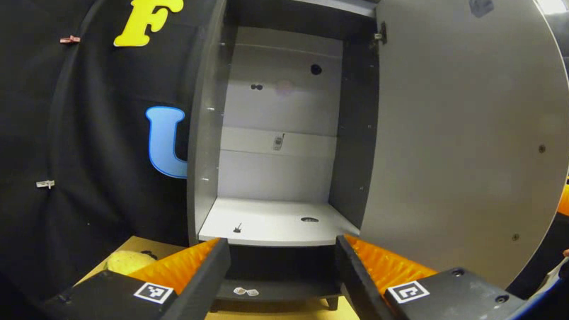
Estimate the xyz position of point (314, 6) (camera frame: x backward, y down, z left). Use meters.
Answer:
(-0.387, -0.381, -0.069)

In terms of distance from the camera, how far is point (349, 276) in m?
0.111

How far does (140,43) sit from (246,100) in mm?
601

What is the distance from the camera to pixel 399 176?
1.178 ft

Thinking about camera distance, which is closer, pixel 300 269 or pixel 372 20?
pixel 372 20

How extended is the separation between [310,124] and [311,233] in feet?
1.242

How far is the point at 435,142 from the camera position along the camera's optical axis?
27.3cm

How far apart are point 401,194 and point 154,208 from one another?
2.936 ft

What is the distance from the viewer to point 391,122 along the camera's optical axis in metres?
0.385

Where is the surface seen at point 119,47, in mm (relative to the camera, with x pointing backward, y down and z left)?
(-667, -524, 724)

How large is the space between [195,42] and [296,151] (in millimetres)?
660

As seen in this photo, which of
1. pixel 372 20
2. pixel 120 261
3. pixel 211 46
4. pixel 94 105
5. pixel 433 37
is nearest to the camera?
pixel 433 37

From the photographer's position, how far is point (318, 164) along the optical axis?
28.10 inches

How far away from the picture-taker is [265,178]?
2.290 ft

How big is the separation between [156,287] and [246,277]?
570 millimetres

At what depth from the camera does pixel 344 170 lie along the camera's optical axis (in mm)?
625

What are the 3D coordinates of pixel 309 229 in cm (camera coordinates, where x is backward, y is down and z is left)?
(-51.7, 18.8, -5.9)

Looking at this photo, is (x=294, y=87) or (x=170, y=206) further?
(x=170, y=206)

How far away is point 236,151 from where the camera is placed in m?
0.668

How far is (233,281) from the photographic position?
0.524 metres

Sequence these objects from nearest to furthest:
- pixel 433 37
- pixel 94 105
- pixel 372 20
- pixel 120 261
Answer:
1. pixel 433 37
2. pixel 372 20
3. pixel 120 261
4. pixel 94 105

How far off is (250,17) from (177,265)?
657 mm

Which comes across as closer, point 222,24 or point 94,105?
point 222,24
